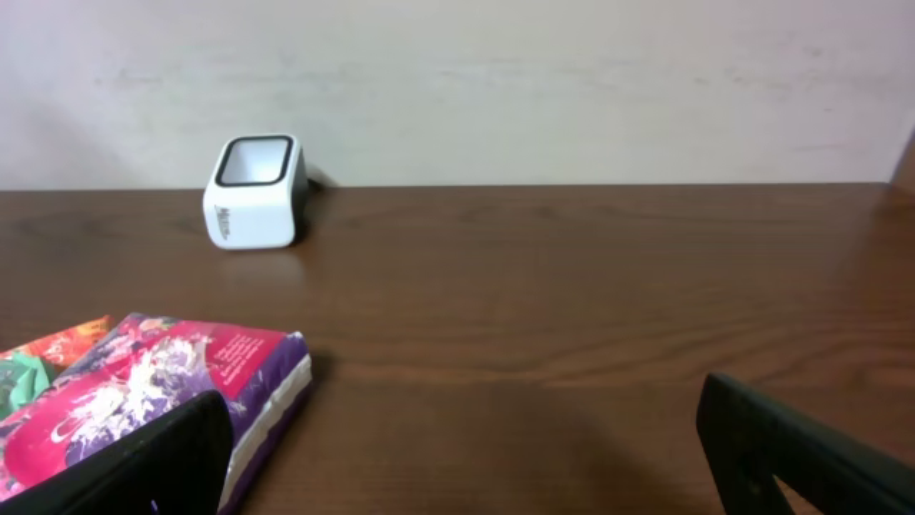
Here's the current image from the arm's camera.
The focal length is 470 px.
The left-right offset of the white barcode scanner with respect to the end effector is 19.5 cm left.
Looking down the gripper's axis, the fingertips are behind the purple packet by 10.8 cm.
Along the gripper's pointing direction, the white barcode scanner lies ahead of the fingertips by 37.1 cm.
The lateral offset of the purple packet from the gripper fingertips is 14.7 cm left.
